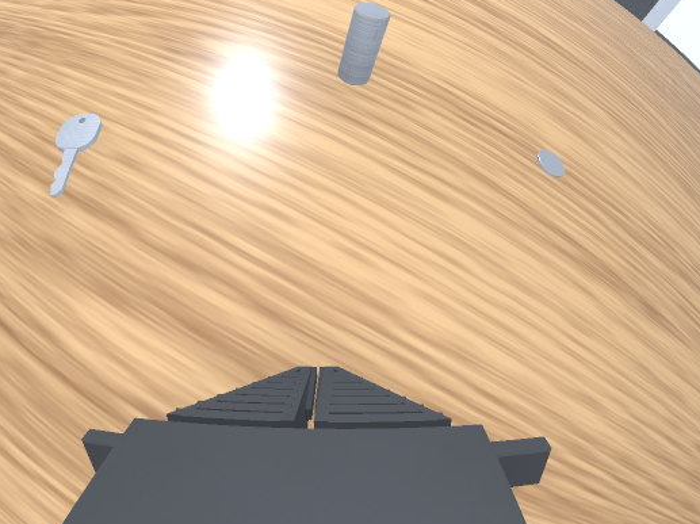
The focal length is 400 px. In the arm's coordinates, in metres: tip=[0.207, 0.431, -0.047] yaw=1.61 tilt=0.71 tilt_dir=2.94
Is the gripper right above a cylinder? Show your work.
Cylinder: at (363, 42)
Going straight down, the gripper lands at: (317, 373)
Offset right in the image ≈ 0.014 m
Offset up in the image ≈ 0.153 m
Image right, in the arm's axes = (cos(yaw), sin(yaw)) = (cos(1.61), sin(1.61)) = (-0.039, 0.999)
Image up, in the arm's axes = (-sin(yaw), cos(yaw)) = (-0.999, -0.039)
Move = offset right × image right + offset up × image up = 0.014 × (-0.039, 0.999) + 0.153 × (-0.999, -0.039) = (-0.153, 0.008) m
Goal = tip + move = (0.207, 0.431) + (-0.153, 0.008) = (0.054, 0.439) m
Length of the move = √((-0.153)² + 0.008²) = 0.153 m
Lined up (within 0.02 m)? 0.153 ≥ 0.02, so no
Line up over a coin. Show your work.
Coin: at (550, 163)
Going straight down, the gripper lands at: (317, 373)
Offset right in the image ≈ 0.134 m
Offset up in the image ≈ 0.123 m
Image right, in the arm's axes = (cos(yaw), sin(yaw)) = (cos(1.61), sin(1.61)) = (-0.039, 0.999)
Image up, in the arm's axes = (-sin(yaw), cos(yaw)) = (-0.999, -0.039)
Move = offset right × image right + offset up × image up = 0.134 × (-0.039, 0.999) + 0.123 × (-0.999, -0.039) = (-0.128, 0.129) m
Goal = tip + move = (0.207, 0.431) + (-0.128, 0.129) = (0.079, 0.560) m
Length of the move = √((-0.128)² + 0.129²) = 0.182 m
Lined up before moving (within 0.02 m)? 0.182 ≥ 0.02, so no
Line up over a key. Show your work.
Key: at (73, 142)
Going straight down, the gripper lands at: (317, 373)
Offset right in the image ≈ -0.121 m
Offset up in the image ≈ 0.098 m
Image right, in the arm's axes = (cos(yaw), sin(yaw)) = (cos(1.61), sin(1.61)) = (-0.039, 0.999)
Image up, in the arm's axes = (-sin(yaw), cos(yaw)) = (-0.999, -0.039)
Move = offset right × image right + offset up × image up = -0.121 × (-0.039, 0.999) + 0.098 × (-0.999, -0.039) = (-0.093, -0.125) m
Goal = tip + move = (0.207, 0.431) + (-0.093, -0.125) = (0.114, 0.306) m
Length of the move = √((-0.093)² + (-0.125)²) = 0.156 m
Lined up before moving (within 0.02 m)? 0.156 ≥ 0.02, so no
